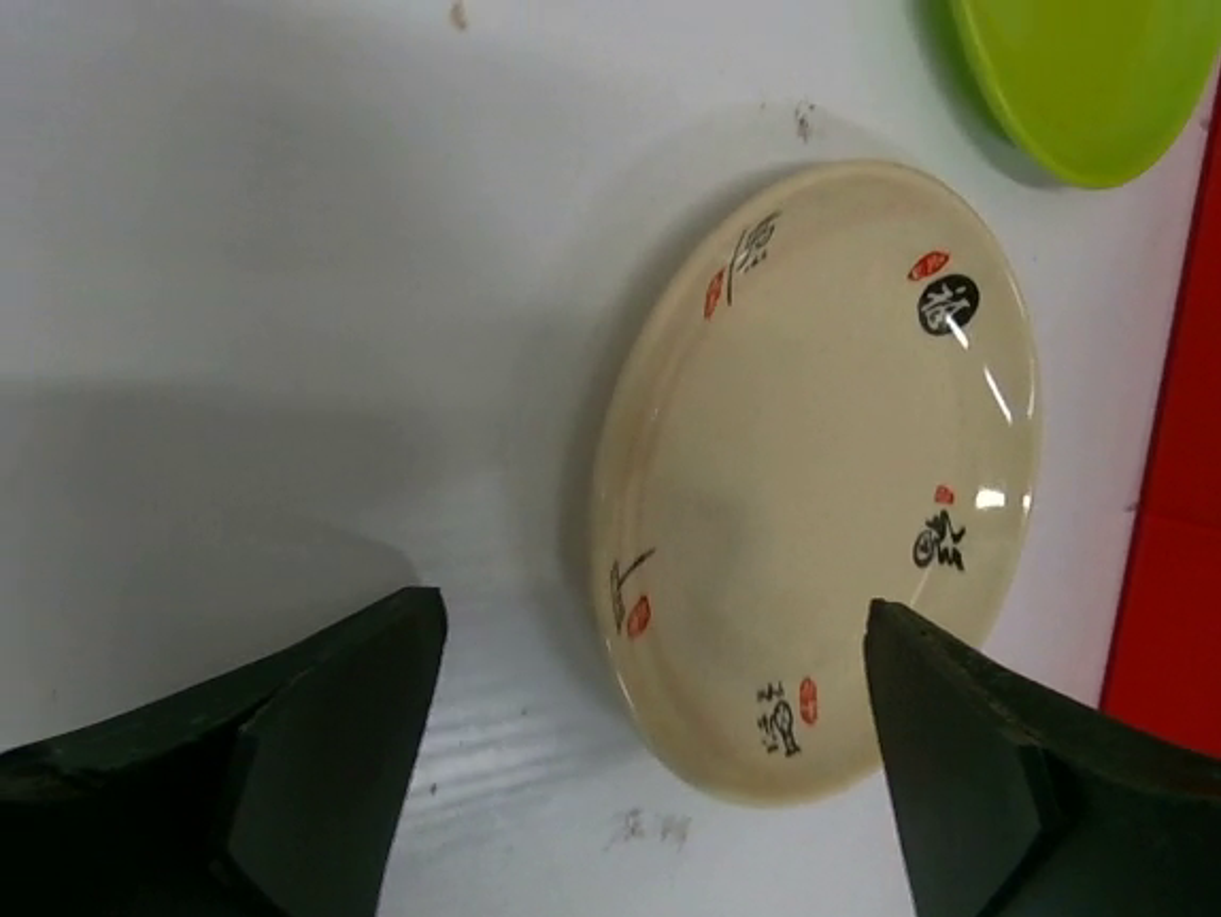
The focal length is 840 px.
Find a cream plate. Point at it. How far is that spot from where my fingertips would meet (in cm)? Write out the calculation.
Where the fingertips would meet: pixel (646, 612), depth: about 14.9 cm
Cream plate: pixel (822, 479), depth: about 20.8 cm
Forward = object depth - fingertip depth = 20.8 - 14.9 = 5.9 cm
Right of the fingertips: about 4.1 cm
Down from the fingertips: about -2.6 cm
Total distance = sqrt(forward^2 + right^2 + down^2) = sqrt(5.9^2 + 4.1^2 + (-2.6)^2) = 7.6 cm
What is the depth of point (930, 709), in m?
0.107
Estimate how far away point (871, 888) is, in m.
0.268
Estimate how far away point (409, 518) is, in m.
0.147
